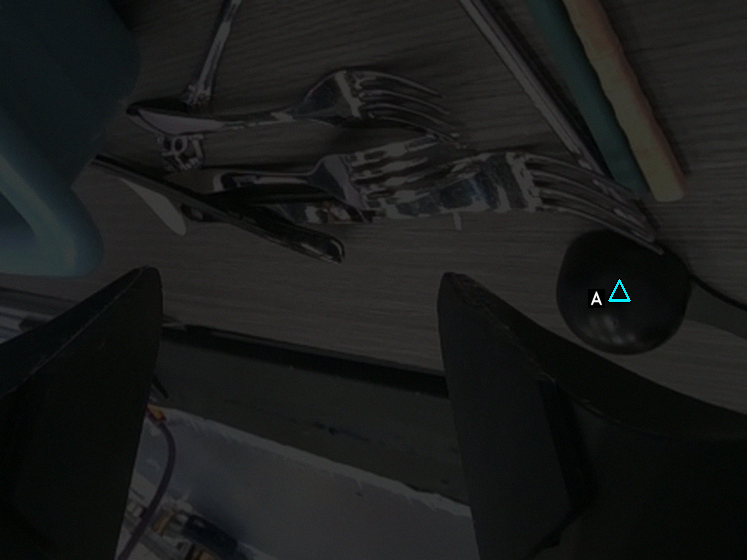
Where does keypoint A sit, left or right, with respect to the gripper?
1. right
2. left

1

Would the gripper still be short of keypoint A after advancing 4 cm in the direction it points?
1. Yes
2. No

2

